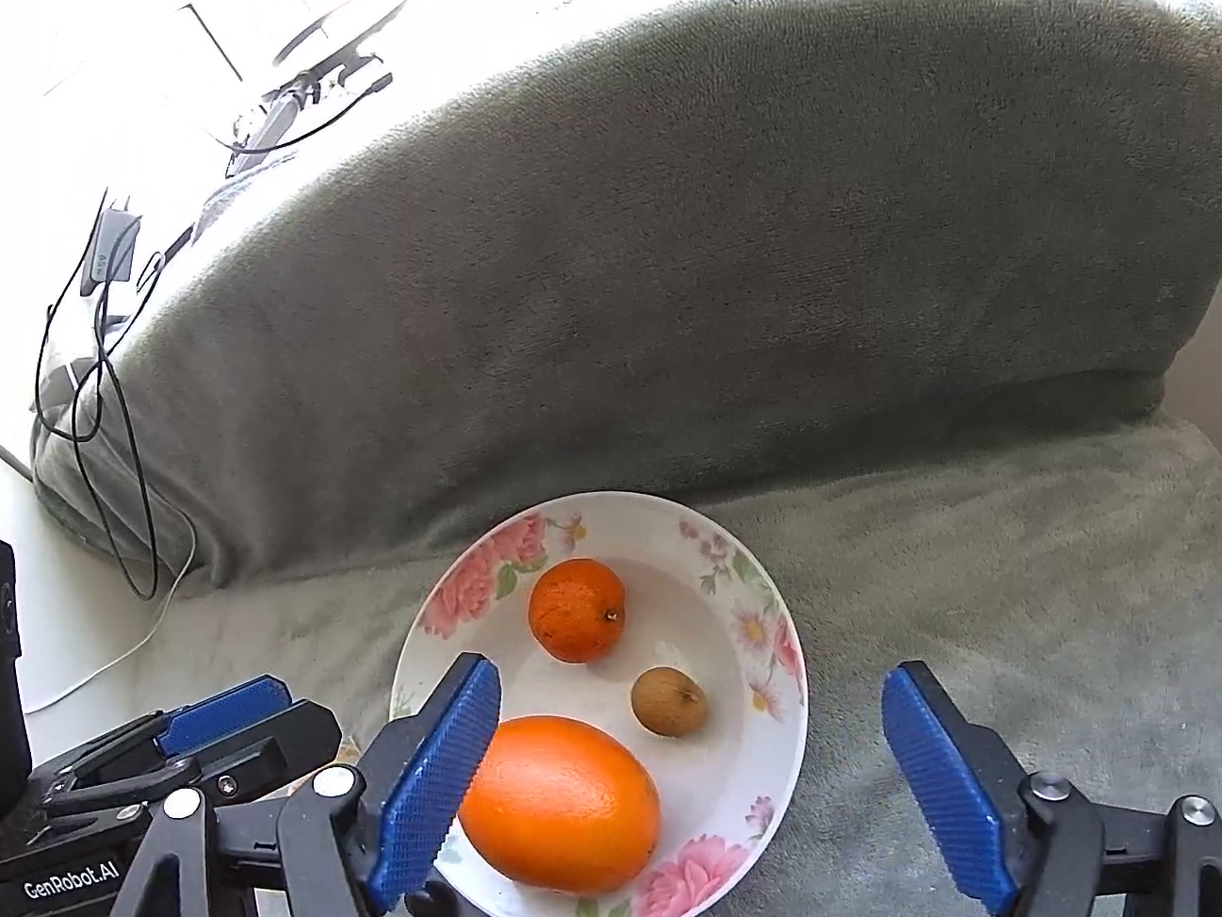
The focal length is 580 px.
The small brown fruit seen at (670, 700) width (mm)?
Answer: 29 millimetres
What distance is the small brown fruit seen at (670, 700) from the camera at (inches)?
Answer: Estimated at 8.1 inches.
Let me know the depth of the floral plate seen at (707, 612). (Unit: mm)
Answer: The camera is 221 millimetres from the floral plate seen at (707, 612).
